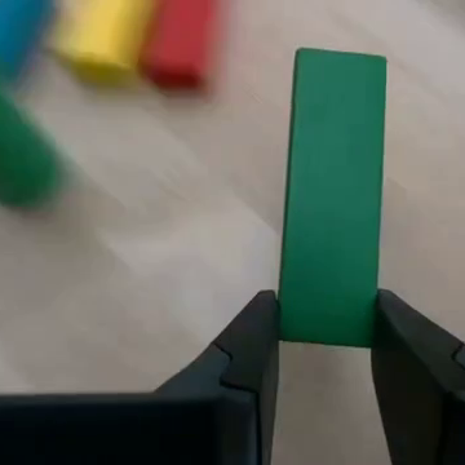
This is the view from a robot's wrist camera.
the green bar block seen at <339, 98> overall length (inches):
3
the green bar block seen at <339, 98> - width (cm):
2
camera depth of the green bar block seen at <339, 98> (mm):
106
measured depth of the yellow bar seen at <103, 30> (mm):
162
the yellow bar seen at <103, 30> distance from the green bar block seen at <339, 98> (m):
0.11
